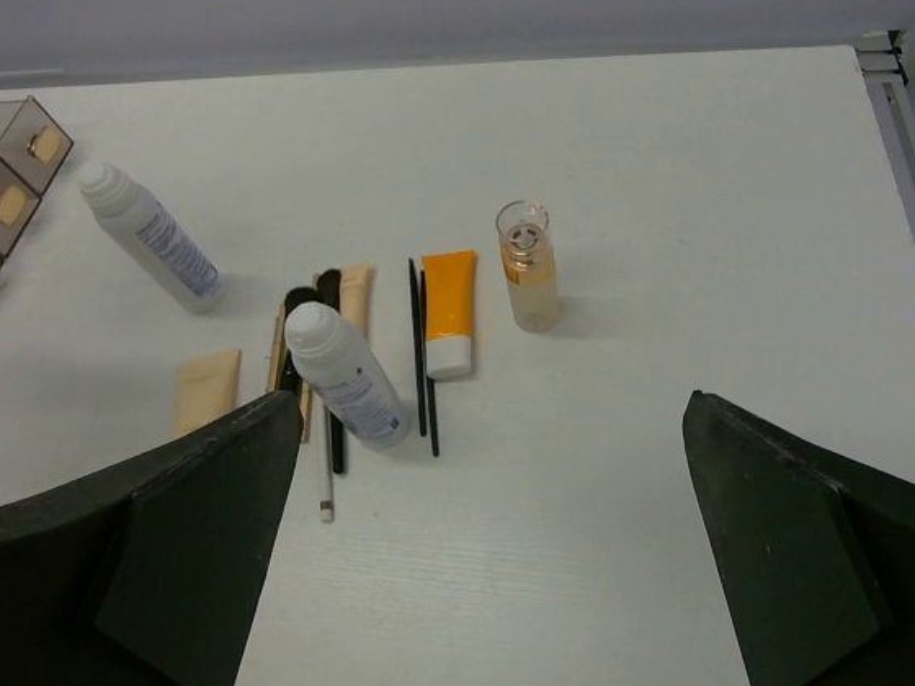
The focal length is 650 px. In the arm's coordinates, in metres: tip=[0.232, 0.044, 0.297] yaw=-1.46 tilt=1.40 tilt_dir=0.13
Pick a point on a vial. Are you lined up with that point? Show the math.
Vial: pixel (528, 258)
Going straight down, the gripper lands at: (555, 590)
Offset right in the picture ~ -0.003 m
Offset up in the picture ~ 0.191 m
Picture right, in the arm's axes = (cos(yaw), sin(yaw)) = (cos(-1.46), sin(-1.46)) = (0.111, -0.994)
Picture up, in the arm's axes = (-sin(yaw), cos(yaw)) = (0.994, 0.111)
Move = offset right * picture right + offset up * picture up = -0.003 * (0.111, -0.994) + 0.191 * (0.994, 0.111) = (0.190, 0.024) m
Target = tip + move = (0.232, 0.044) + (0.190, 0.024) = (0.422, 0.068) m
Length of the move = sqrt(0.190**2 + 0.024**2) = 0.192 m
Lined up (within 0.02 m)? 0.192 >= 0.02, so no
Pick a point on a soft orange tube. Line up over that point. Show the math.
Soft orange tube: pixel (448, 273)
Going straight down, the gripper lands at: (555, 590)
Offset right in the picture ~ -0.074 m
Offset up in the picture ~ 0.241 m
Picture right, in the arm's axes = (cos(yaw), sin(yaw)) = (cos(-1.46), sin(-1.46)) = (0.111, -0.994)
Picture up, in the arm's axes = (-sin(yaw), cos(yaw)) = (0.994, 0.111)
Move = offset right * picture right + offset up * picture up = -0.074 * (0.111, -0.994) + 0.241 * (0.994, 0.111) = (0.231, 0.100) m
Target = tip + move = (0.232, 0.044) + (0.231, 0.100) = (0.463, 0.144) m
Length of the move = sqrt(0.231**2 + 0.100**2) = 0.252 m
Already lined up (within 0.02 m)? 0.252 >= 0.02, so no
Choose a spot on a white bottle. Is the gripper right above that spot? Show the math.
White bottle: pixel (128, 213)
Going straight down, the gripper lands at: (555, 590)
Offset right in the picture ~ -0.281 m
Offset up in the picture ~ 0.233 m
Picture right, in the arm's axes = (cos(yaw), sin(yaw)) = (cos(-1.46), sin(-1.46)) = (0.111, -0.994)
Picture up, in the arm's axes = (-sin(yaw), cos(yaw)) = (0.994, 0.111)
Move = offset right * picture right + offset up * picture up = -0.281 * (0.111, -0.994) + 0.233 * (0.994, 0.111) = (0.200, 0.305) m
Target = tip + move = (0.232, 0.044) + (0.200, 0.305) = (0.432, 0.349) m
Length of the move = sqrt(0.200**2 + 0.305**2) = 0.365 m
Lined up (within 0.02 m)? 0.365 >= 0.02, so no
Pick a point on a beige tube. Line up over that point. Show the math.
Beige tube: pixel (208, 379)
Going straight down, the gripper lands at: (555, 590)
Offset right in the picture ~ -0.265 m
Offset up in the picture ~ 0.157 m
Picture right, in the arm's axes = (cos(yaw), sin(yaw)) = (cos(-1.46), sin(-1.46)) = (0.111, -0.994)
Picture up, in the arm's axes = (-sin(yaw), cos(yaw)) = (0.994, 0.111)
Move = offset right * picture right + offset up * picture up = -0.265 * (0.111, -0.994) + 0.157 * (0.994, 0.111) = (0.127, 0.281) m
Target = tip + move = (0.232, 0.044) + (0.127, 0.281) = (0.359, 0.325) m
Length of the move = sqrt(0.127**2 + 0.281**2) = 0.308 m
Already lined up (within 0.02 m)? 0.308 >= 0.02, so no
